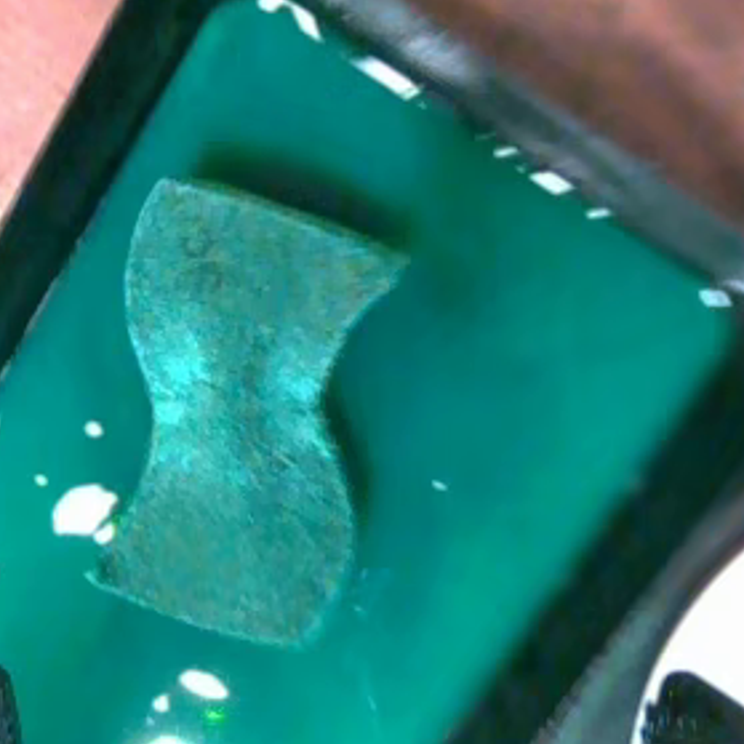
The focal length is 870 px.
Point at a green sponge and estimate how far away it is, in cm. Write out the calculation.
Pixel: (252, 278)
Opposite edges: (203, 627), (275, 206)
Size in pixels = sqrt((275 - 203)**2 + (627 - 206)**2) = 427 px
True size ~ 11.4 cm
Distance = focal length * true size / size in pixels = 870 * 11.4 / 427 = 23.2 cm
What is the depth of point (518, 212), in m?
0.240
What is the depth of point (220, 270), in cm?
21.7
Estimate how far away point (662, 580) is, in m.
0.226
